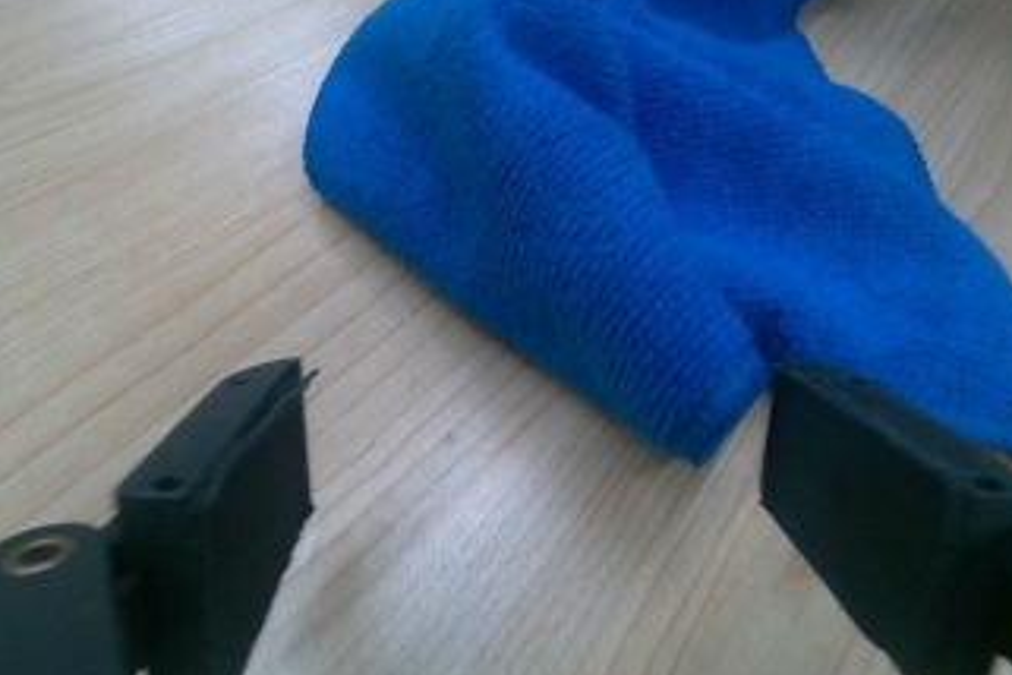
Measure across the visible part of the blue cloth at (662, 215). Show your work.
Actual size ≈ 15.4 cm
Endpoints: (315, 188), (978, 241)
Size in the image = √((978 - 315)² + (241 - 188)²) = 665 px
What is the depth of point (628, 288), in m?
0.121
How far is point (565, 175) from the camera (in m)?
0.126
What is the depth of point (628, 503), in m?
0.130
